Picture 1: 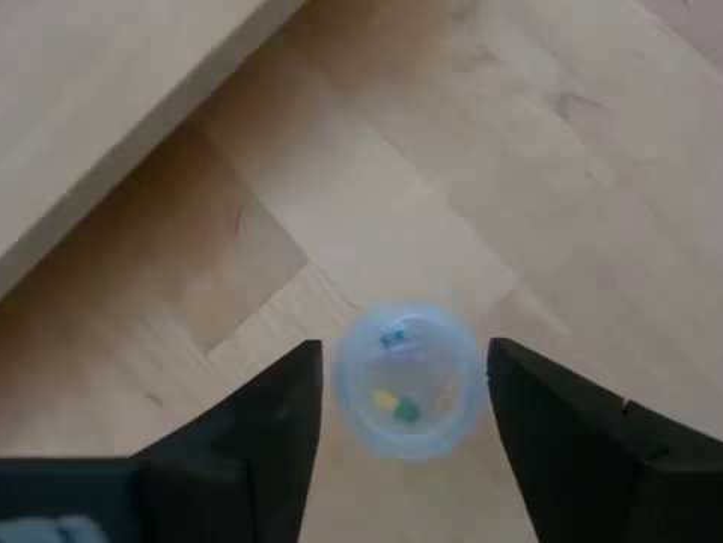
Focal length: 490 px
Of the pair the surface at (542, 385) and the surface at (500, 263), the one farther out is the surface at (500, 263).
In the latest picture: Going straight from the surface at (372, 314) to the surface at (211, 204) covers 2.7 inches.
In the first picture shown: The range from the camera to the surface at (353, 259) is 6.4 inches.
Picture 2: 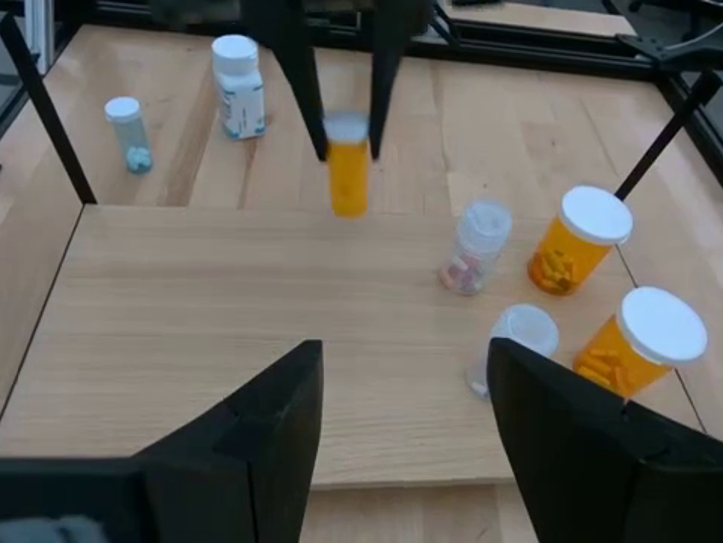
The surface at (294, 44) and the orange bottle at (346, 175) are 2.8 inches apart.
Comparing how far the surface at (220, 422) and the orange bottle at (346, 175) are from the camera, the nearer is the surface at (220, 422).
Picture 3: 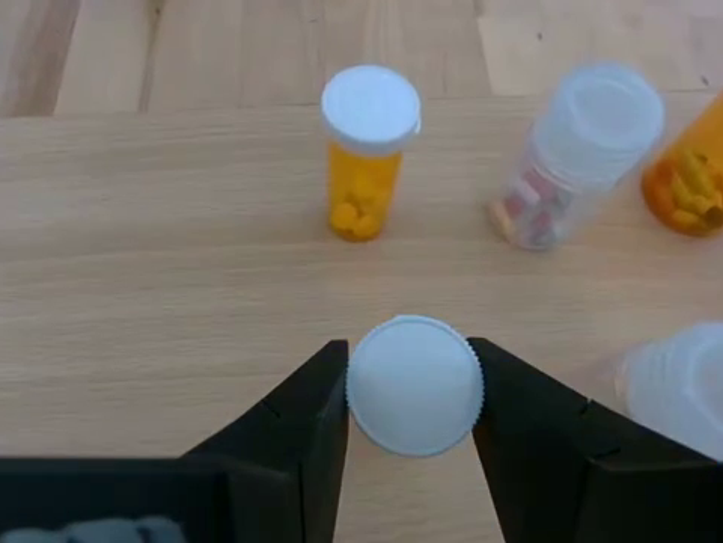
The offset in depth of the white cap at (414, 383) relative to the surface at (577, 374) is -3.0 inches.
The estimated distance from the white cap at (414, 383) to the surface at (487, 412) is 0.6 inches.
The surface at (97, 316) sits 6.4 inches from the camera.
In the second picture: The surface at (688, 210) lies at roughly 19.3 inches from the camera.
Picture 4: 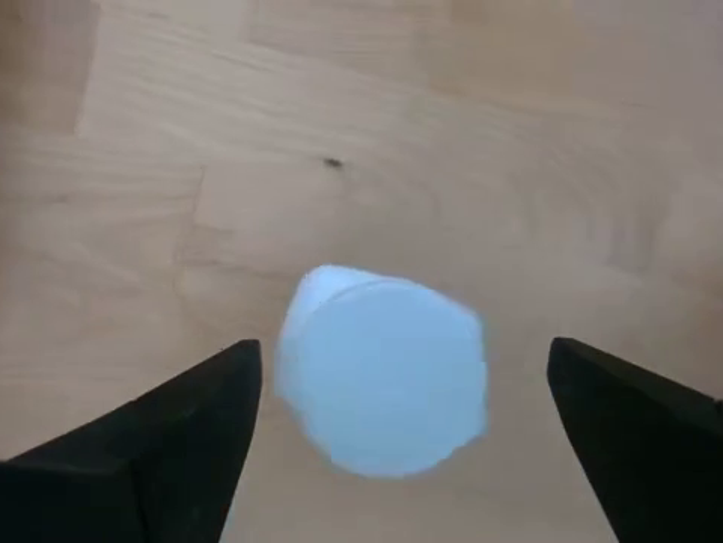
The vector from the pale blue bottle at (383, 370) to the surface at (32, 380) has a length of 5.7 inches.
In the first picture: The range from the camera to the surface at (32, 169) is 5.2 inches.
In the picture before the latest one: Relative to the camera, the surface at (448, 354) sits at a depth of 3.7 inches.
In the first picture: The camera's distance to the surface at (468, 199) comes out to 6.4 inches.
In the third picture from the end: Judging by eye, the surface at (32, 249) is 14.7 inches from the camera.
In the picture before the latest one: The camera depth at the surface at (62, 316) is 6.4 inches.
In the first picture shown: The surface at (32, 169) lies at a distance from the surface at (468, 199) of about 5.1 inches.
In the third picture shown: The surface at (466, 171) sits 7.8 inches from the camera.
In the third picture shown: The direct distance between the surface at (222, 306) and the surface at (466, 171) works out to 4.3 inches.
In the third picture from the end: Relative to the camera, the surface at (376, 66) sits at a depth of 9.6 inches.
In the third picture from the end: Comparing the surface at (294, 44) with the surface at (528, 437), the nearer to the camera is the surface at (528, 437).
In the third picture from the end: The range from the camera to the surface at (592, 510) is 2.6 inches.
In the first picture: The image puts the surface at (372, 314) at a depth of 6.3 inches.
